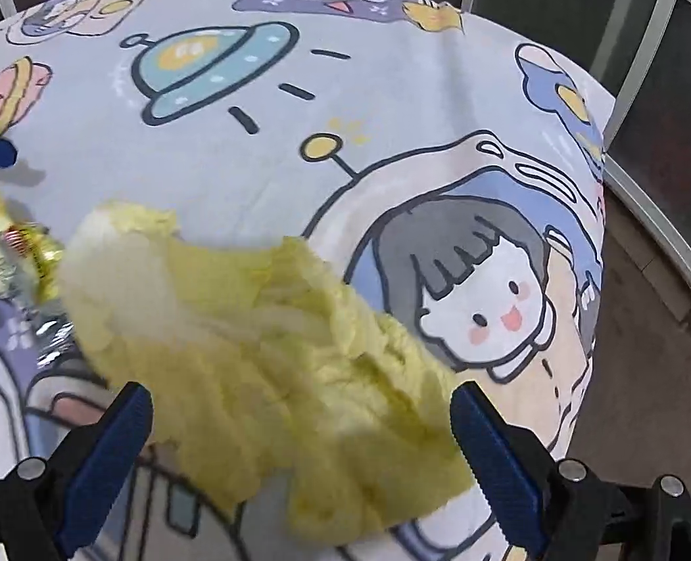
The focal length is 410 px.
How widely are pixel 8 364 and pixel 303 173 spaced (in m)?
0.18

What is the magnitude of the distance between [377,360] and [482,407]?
0.05 meters

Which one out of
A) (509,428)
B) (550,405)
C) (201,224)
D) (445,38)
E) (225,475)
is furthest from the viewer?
(445,38)

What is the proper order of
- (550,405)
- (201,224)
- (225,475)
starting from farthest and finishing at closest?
(201,224), (550,405), (225,475)

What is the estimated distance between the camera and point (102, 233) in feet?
0.46

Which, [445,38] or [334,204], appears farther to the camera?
[445,38]

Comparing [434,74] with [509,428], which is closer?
[509,428]

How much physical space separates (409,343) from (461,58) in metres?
0.26

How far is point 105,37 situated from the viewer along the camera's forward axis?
0.30 meters

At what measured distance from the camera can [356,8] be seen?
1.085 feet

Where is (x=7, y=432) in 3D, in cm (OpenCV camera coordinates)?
(-14.5, 6.9, 12.1)

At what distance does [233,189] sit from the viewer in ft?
0.65

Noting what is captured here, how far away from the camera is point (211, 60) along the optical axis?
268 mm

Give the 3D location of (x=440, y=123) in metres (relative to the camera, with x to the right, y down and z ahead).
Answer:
(0.061, -0.097, 0.236)

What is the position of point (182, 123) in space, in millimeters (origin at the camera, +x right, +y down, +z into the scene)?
(-101, -100, 226)

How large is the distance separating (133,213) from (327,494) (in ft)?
0.43

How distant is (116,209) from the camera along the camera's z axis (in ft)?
0.48

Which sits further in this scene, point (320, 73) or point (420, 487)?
point (320, 73)

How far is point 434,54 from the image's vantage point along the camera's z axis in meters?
0.29

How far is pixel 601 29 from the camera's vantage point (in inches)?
26.81

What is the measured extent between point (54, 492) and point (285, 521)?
8.3cm

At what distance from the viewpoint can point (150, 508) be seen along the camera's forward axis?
117mm

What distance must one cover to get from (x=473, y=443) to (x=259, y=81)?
0.846 ft
